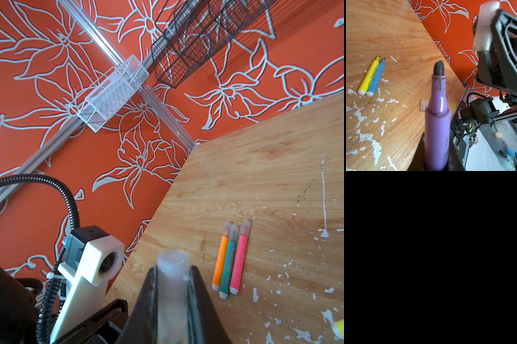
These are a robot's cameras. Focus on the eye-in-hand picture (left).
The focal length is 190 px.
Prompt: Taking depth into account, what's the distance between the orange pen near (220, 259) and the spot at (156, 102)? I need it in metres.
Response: 0.680 metres

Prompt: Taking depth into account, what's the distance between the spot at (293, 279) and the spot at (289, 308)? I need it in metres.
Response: 0.038 metres

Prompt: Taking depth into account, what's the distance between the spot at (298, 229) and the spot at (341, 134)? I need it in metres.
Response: 0.215 metres

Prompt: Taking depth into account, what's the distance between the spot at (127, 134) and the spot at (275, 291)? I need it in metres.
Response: 0.683 metres

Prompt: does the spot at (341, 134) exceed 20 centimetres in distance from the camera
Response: yes

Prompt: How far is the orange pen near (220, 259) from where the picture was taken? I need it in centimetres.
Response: 38.8 centimetres

